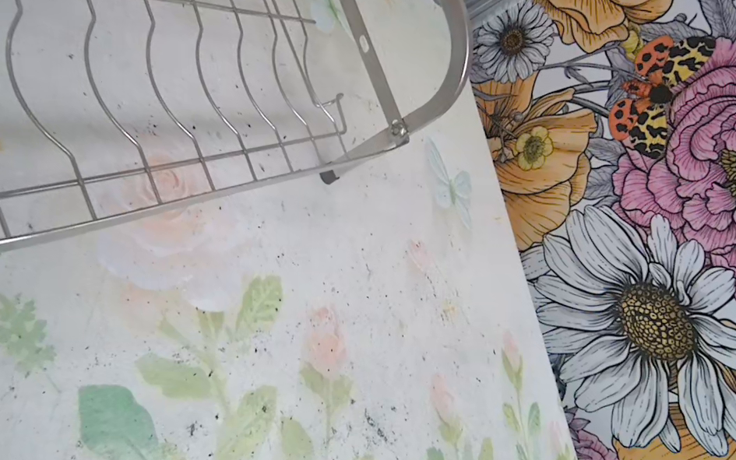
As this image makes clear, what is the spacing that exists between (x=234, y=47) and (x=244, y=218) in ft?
0.425

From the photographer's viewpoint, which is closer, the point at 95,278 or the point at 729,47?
the point at 95,278

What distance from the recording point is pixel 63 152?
262 mm

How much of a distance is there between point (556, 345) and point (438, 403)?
1.337ft

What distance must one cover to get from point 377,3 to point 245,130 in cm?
32.9

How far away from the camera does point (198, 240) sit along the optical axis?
315mm

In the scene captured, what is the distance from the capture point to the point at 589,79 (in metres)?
0.803

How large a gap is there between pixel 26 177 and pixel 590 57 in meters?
0.776

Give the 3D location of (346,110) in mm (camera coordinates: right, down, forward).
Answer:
(-22, -105, 501)

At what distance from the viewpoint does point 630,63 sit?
77.1cm

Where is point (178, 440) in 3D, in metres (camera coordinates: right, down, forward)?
(-0.099, 0.103, 0.265)

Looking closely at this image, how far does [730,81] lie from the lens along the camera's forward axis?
0.701m

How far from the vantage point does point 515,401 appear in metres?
0.608

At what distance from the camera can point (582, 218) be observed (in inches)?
31.48

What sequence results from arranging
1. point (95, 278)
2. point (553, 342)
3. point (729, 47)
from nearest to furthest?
point (95, 278) < point (729, 47) < point (553, 342)

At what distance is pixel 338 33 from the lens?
0.529 meters

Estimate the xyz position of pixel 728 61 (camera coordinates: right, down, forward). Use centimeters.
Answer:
(46.1, -20.1, 70.1)

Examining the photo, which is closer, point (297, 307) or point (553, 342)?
point (297, 307)

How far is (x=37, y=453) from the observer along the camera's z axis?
0.699 ft

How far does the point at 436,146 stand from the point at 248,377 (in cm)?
40.5

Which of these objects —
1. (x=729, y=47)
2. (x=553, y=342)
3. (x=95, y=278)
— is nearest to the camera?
(x=95, y=278)

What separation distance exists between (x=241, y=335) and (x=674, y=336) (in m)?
0.645

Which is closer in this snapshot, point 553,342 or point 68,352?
point 68,352
